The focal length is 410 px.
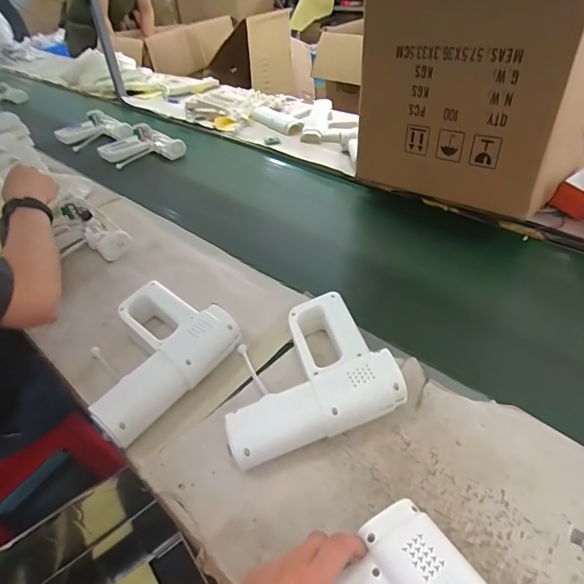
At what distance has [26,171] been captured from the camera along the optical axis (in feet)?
2.542

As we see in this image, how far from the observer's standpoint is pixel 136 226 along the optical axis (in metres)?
0.871

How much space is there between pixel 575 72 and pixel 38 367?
0.981 meters

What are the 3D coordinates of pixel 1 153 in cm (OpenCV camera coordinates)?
(-83.4, -39.7, 118.3)

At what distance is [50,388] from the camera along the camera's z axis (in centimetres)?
79.1

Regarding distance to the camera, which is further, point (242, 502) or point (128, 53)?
point (128, 53)

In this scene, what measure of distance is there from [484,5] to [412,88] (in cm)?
16.2

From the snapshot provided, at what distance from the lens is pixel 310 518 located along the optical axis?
0.430m

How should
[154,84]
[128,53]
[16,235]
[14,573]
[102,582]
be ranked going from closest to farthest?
[16,235]
[14,573]
[102,582]
[154,84]
[128,53]

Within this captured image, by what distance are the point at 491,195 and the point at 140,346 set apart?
65.7 cm

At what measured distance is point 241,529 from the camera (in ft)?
1.401

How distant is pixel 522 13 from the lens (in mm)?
604

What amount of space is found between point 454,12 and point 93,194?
2.985 ft

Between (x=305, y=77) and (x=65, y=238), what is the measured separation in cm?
192.7

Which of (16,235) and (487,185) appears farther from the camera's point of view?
(487,185)

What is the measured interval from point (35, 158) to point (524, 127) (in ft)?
4.297

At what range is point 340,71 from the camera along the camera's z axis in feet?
6.990

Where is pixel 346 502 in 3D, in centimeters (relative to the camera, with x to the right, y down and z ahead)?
(5.9, 22.6, 44.0)

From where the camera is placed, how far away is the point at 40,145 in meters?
1.508

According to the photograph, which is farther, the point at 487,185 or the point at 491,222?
the point at 491,222

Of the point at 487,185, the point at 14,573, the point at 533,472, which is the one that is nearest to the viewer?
the point at 533,472

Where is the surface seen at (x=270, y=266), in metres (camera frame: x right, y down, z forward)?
(-0.069, -0.082, 1.320)

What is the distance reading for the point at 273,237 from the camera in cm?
129.3
